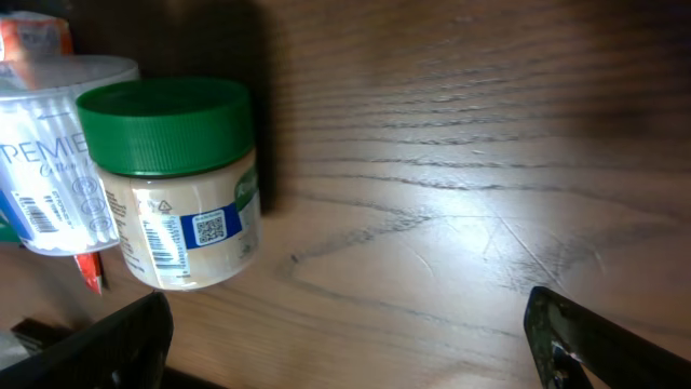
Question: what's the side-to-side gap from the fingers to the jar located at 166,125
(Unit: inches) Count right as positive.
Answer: -2.4

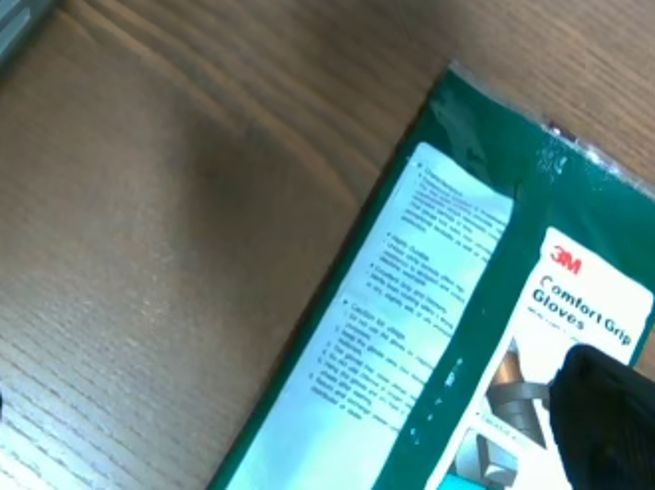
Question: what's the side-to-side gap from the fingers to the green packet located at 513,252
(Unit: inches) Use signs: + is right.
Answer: 4.2

